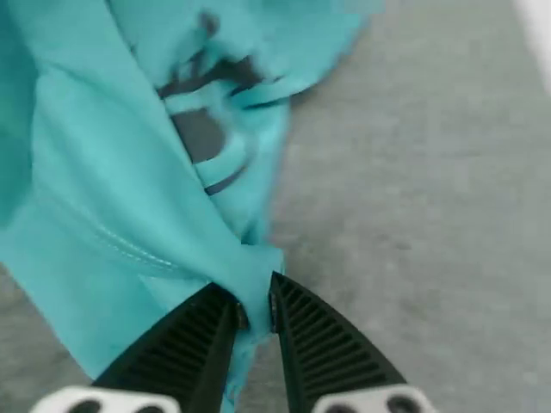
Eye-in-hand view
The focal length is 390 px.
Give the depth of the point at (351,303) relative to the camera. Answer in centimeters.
24.0 cm
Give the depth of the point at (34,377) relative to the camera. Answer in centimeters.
16.2 cm
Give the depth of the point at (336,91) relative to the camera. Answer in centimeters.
23.7 cm
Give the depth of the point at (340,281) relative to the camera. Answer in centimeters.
23.6 cm
